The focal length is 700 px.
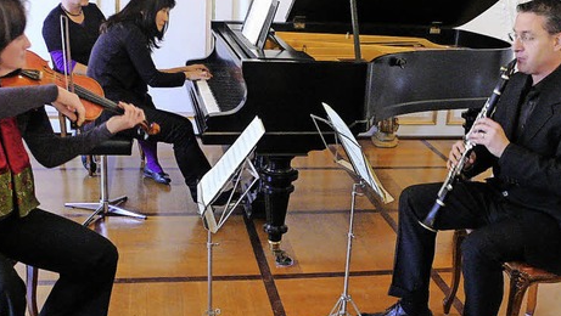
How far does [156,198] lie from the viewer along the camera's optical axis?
4324 mm

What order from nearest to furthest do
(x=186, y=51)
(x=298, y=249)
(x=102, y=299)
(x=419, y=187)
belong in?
(x=102, y=299)
(x=419, y=187)
(x=298, y=249)
(x=186, y=51)

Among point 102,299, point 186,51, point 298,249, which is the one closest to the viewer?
point 102,299

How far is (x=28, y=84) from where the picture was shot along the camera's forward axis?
2.47 m

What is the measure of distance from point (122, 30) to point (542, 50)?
2151 millimetres

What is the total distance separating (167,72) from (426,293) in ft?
6.23

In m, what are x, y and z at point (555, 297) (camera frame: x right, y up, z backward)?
(1.32, -0.67, -3.40)

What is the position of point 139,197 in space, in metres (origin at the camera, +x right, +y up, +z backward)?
(-0.87, -0.24, -4.33)

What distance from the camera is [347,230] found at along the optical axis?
4034 millimetres

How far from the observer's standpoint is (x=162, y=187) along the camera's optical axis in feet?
14.8

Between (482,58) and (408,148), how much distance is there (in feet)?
5.86

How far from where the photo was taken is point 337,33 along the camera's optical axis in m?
4.43

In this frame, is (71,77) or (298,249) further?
(298,249)

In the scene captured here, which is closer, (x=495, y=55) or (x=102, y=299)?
(x=102, y=299)

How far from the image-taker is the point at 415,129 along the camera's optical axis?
19.4ft

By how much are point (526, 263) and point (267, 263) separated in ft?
4.49

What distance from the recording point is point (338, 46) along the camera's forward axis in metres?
4.05

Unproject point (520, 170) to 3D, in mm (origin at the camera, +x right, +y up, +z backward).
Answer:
(857, -46, -2525)

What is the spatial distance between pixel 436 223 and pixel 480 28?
333 centimetres

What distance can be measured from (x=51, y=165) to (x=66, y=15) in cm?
212

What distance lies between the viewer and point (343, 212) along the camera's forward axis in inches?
169

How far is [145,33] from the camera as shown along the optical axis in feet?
12.5

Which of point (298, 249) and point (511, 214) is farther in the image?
point (298, 249)
